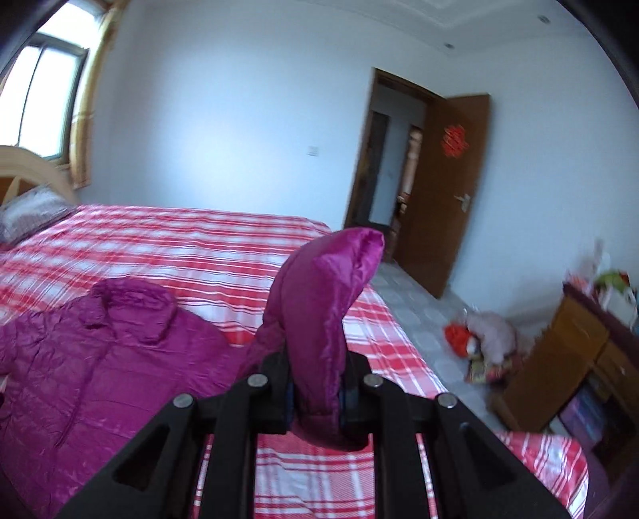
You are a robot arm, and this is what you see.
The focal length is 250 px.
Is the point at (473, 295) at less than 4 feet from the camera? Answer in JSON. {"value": false}
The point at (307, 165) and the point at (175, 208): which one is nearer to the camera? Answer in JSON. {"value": "point at (175, 208)"}
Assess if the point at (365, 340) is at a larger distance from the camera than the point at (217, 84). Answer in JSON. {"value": false}
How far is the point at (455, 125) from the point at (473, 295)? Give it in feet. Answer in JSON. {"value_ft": 5.1}
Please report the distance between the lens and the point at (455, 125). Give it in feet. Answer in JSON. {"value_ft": 5.6}
